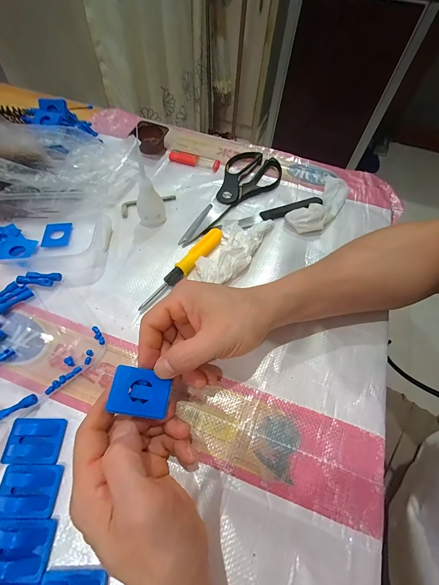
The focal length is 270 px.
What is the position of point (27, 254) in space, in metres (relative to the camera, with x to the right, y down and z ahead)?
(-0.233, -0.046, 0.323)

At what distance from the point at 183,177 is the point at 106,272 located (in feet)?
0.652

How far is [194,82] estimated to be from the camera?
4.124 ft

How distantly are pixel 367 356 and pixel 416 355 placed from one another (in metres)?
1.071

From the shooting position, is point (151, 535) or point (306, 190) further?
point (306, 190)

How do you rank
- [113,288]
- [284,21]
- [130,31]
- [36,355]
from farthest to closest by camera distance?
[284,21]
[130,31]
[113,288]
[36,355]

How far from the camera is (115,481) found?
0.497ft

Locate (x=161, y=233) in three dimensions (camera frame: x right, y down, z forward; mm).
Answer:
(-78, -80, 359)

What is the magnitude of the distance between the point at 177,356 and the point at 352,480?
7.15 inches

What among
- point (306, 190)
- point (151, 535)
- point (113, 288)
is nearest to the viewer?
point (151, 535)

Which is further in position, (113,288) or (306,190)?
(306,190)

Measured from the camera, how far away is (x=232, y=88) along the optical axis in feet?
5.069

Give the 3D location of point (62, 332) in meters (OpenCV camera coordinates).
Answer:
(-0.165, 0.042, 0.280)

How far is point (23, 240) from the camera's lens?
0.333 meters

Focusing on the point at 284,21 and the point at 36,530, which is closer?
the point at 36,530

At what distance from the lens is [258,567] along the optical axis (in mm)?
195

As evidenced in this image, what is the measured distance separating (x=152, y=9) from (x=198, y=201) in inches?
38.14

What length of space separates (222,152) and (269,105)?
1.503 metres

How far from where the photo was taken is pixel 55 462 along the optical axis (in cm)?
22.1

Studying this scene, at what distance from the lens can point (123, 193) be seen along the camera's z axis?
39.8 cm

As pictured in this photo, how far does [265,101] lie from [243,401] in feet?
6.039

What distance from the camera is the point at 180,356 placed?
0.658 feet

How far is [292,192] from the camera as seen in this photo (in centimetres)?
41.6
